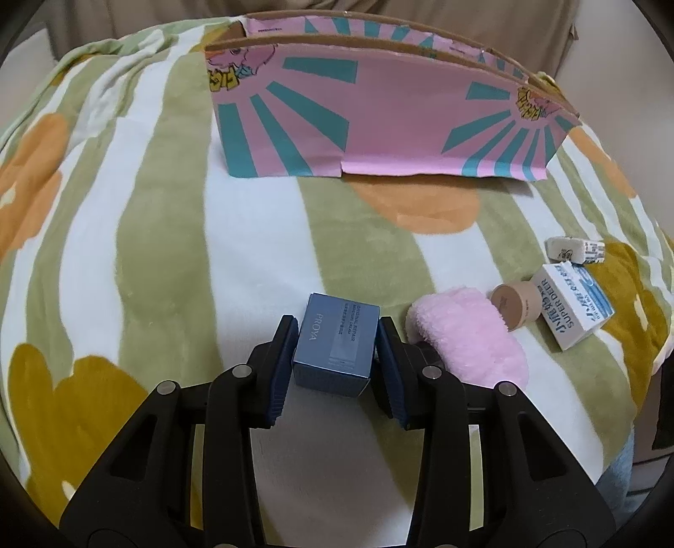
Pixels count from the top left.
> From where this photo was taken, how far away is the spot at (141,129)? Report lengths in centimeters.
19.7 cm
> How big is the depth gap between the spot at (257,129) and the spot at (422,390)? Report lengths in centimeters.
7.2 cm
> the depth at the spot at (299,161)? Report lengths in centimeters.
16.9 cm
